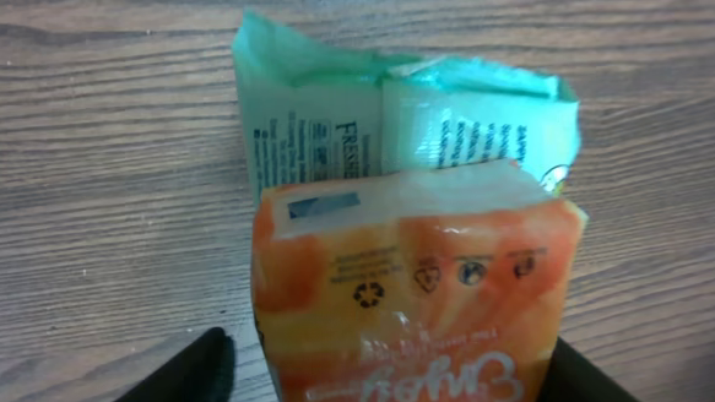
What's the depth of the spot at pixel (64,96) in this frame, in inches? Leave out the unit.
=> 6.7
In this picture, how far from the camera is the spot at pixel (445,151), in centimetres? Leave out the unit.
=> 8.0
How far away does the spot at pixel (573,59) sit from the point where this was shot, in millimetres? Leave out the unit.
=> 188
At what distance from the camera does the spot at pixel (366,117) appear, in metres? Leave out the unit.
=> 0.079
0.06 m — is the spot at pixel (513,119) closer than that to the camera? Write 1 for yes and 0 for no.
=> 0
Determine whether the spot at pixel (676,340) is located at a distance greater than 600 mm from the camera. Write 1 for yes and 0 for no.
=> 0
